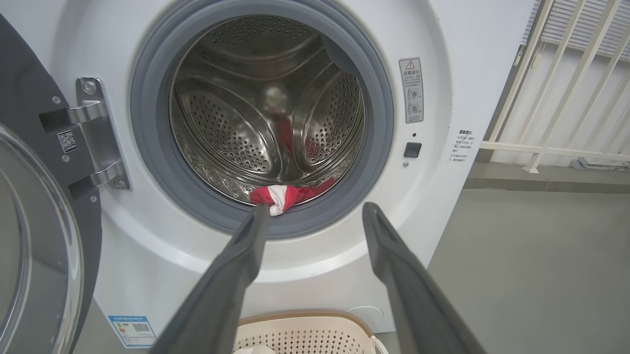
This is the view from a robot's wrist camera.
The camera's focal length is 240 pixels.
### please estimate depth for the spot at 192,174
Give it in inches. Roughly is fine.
I'd estimate 14 inches.

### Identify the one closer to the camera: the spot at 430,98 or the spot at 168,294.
I'd say the spot at 430,98.

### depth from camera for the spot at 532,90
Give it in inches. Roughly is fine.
Approximately 45 inches.

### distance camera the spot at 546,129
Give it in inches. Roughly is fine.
It's about 48 inches away.

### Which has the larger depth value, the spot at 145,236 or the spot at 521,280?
It would be the spot at 521,280.

